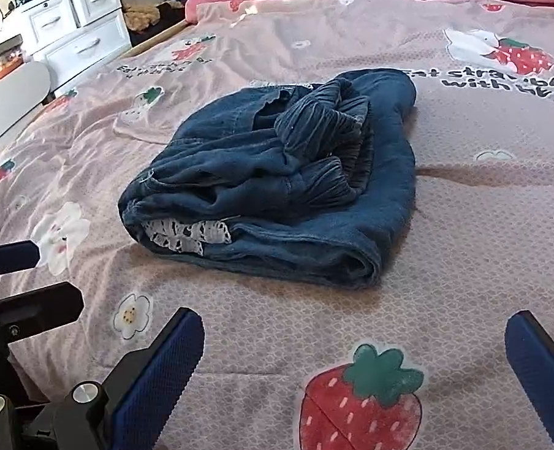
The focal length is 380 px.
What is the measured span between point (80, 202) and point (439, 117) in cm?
34.9

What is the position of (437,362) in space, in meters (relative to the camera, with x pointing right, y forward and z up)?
(0.068, 0.147, -0.062)

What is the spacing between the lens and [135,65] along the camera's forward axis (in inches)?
27.41

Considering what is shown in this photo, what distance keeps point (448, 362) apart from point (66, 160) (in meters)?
0.463

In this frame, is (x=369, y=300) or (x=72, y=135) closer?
(x=369, y=300)

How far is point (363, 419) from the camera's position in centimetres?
14.5

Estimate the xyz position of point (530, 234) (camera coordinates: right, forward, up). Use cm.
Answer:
(14.0, 17.5, -0.7)

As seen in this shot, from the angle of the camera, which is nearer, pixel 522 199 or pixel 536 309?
pixel 536 309

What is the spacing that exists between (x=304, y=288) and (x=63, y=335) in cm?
18.9

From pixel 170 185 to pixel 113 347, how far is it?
0.362 feet

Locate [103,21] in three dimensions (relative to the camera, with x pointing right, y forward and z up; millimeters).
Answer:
(-869, 1457, 921)

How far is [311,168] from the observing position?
0.213m

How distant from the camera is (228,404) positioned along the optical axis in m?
0.174

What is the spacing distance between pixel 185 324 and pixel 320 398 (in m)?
0.086

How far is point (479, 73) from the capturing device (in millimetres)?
337

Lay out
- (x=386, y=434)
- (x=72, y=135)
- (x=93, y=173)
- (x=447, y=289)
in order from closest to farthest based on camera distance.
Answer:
(x=386, y=434)
(x=447, y=289)
(x=93, y=173)
(x=72, y=135)

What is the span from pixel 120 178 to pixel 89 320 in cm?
16.2

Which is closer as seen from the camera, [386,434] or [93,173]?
[386,434]

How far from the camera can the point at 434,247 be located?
192 mm

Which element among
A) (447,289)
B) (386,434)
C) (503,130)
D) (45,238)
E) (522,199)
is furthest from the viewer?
(45,238)

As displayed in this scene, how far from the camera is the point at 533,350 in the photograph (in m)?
0.078

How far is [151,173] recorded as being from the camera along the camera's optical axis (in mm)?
221

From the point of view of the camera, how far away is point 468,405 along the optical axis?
0.131 meters
